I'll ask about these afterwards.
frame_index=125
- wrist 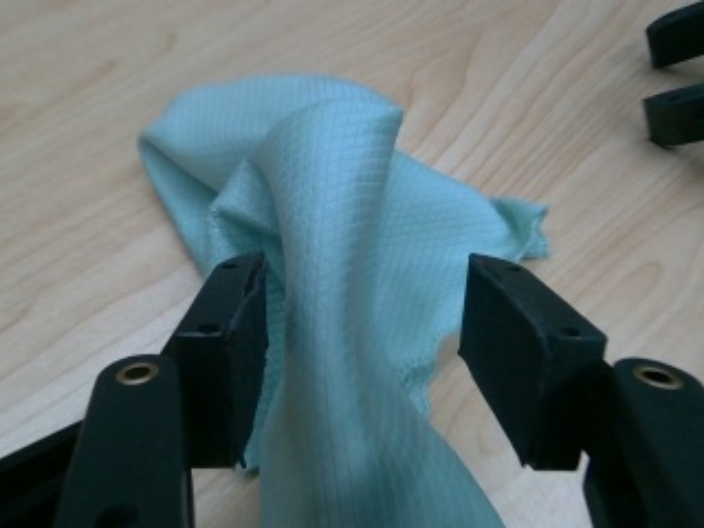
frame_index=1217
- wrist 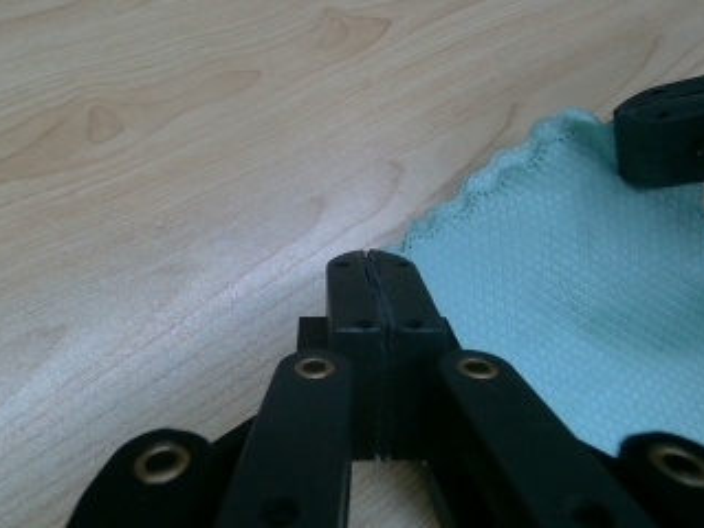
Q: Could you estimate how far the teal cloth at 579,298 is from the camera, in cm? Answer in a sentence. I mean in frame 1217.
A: Along the camera's viewing axis, the teal cloth at 579,298 is 14.6 cm out.
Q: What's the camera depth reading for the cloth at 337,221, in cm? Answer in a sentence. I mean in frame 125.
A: The cloth at 337,221 appears at a camera distance of 10.2 cm.
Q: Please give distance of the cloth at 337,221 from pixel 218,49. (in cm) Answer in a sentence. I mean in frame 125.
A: Between the cloth at 337,221 and pixel 218,49, the distance is 16.9 cm.
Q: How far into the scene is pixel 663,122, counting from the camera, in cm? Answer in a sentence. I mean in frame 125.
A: Seen from the camera, pixel 663,122 lies at a depth of 20.9 cm.
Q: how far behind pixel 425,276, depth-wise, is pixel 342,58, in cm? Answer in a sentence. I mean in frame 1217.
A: The range offset of pixel 342,58 beyond pixel 425,276 is 5.5 cm.
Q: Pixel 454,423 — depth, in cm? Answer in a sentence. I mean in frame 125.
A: The depth of pixel 454,423 is 14.8 cm.
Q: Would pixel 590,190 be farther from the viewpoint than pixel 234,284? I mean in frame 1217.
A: Yes.
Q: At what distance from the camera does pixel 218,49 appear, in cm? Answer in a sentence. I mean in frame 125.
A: Pixel 218,49 sits 22.8 cm from the camera.
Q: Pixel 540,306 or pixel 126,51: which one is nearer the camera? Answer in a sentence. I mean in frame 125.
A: Depth-wise, of pixel 540,306 and pixel 126,51, the nearer is pixel 540,306.
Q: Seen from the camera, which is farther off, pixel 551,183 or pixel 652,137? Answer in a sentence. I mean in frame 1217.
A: Of pixel 551,183 and pixel 652,137, the more distant from the viewpoint is pixel 551,183.
